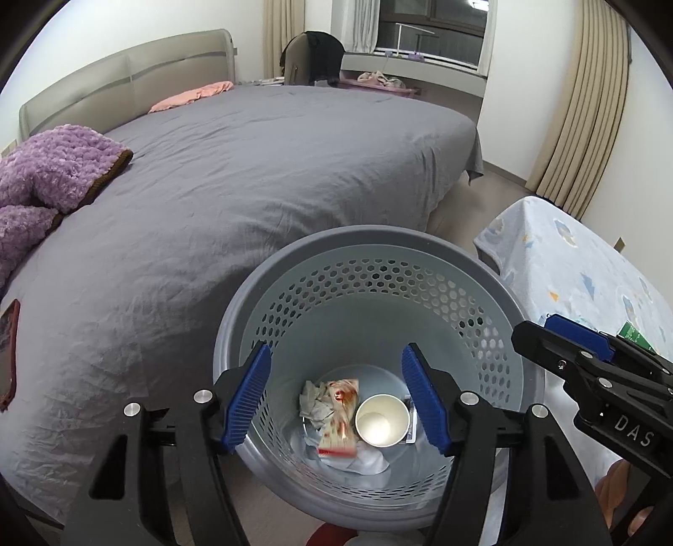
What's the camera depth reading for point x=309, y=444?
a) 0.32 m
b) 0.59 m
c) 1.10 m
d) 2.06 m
a

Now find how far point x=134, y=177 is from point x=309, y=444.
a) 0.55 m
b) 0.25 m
a

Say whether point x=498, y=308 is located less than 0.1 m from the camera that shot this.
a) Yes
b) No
b

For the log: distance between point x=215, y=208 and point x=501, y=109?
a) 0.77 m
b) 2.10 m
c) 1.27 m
b

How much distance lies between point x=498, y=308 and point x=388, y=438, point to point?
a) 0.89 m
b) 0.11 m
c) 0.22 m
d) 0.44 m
c

